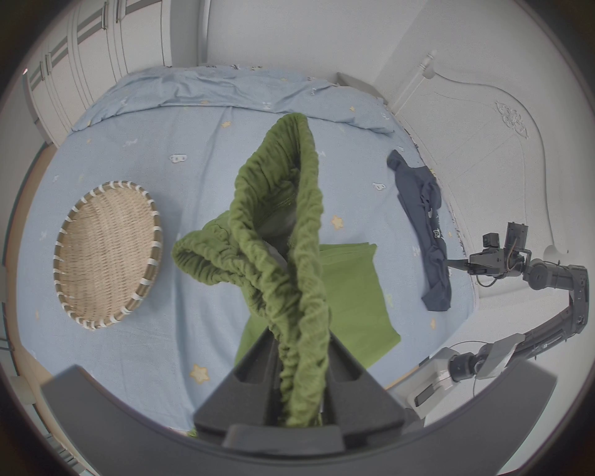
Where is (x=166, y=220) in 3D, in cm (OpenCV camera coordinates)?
(-27.1, -3.7, 27.6)

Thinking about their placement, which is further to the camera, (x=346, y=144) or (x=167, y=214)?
(x=346, y=144)

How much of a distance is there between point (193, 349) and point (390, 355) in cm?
43.5

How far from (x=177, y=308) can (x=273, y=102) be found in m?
0.686

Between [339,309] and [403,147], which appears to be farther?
[403,147]

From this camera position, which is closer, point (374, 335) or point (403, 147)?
point (374, 335)

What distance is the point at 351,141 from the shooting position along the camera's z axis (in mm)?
550

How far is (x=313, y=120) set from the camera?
540mm

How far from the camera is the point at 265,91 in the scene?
463mm

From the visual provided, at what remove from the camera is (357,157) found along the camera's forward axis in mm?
520

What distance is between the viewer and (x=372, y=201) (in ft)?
1.500

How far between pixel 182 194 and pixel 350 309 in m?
0.439

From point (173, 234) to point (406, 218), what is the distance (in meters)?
0.658

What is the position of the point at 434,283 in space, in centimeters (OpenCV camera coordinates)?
(43.0, 14.1, 39.7)

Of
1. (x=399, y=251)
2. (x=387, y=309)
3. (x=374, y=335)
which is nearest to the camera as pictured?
(x=374, y=335)

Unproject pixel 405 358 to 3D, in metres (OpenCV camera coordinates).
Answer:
(0.287, 0.320, 0.314)

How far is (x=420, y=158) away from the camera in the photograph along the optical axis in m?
0.716

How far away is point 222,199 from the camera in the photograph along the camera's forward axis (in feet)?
1.079

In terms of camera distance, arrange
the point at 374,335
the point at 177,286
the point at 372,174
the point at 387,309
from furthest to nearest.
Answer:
the point at 372,174 → the point at 387,309 → the point at 374,335 → the point at 177,286

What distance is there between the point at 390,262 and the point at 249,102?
0.709 metres

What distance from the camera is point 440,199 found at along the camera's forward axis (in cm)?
56.6

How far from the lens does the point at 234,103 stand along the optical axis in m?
0.448

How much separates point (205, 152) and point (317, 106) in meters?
0.474
